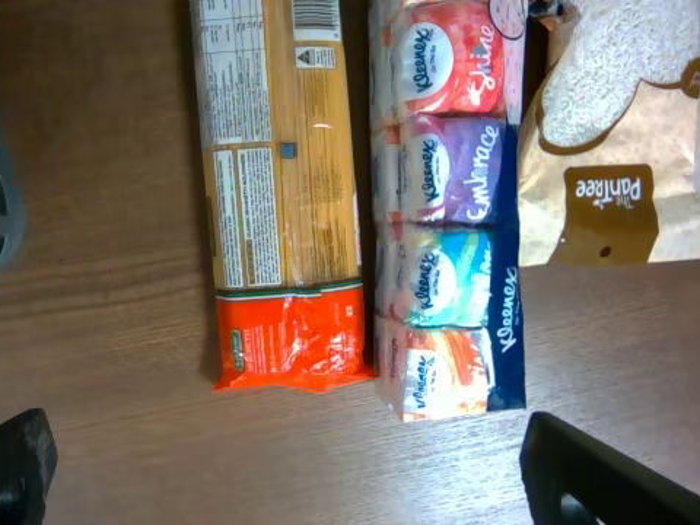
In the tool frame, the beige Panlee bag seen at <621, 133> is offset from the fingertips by 20.7 cm right, 2.2 cm up and 23.0 cm forward.
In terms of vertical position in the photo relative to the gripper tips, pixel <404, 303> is further up.
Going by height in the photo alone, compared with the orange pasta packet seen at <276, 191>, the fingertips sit lower.
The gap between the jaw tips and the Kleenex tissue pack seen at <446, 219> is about 17.4 cm.
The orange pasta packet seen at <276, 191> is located 17.9 cm from the end effector's fingertips.
